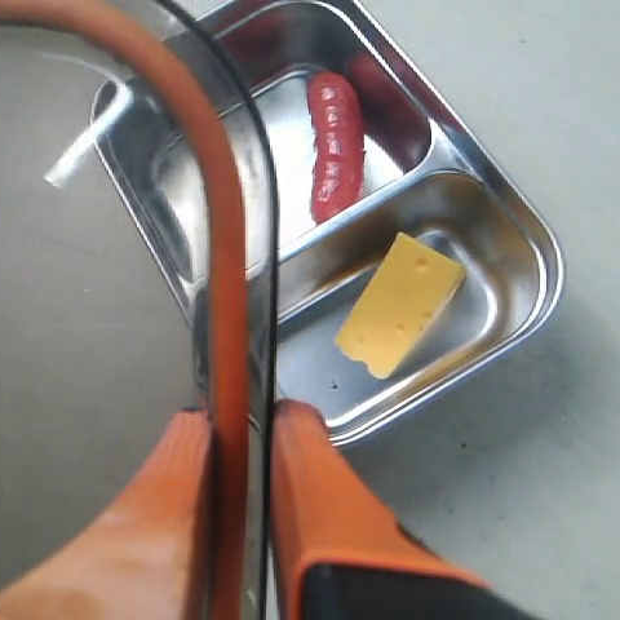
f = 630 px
1. What's the overall length of the yellow cheese @ (411, 287)? Roughly is fine.
7 cm
2. Which is the far one, the yellow cheese @ (411, 287) or the red sausage @ (333, 106)?
the red sausage
3. How wide must the gripper open to fit around the yellow cheese @ (411, 287)? Roughly is fine.
3 cm
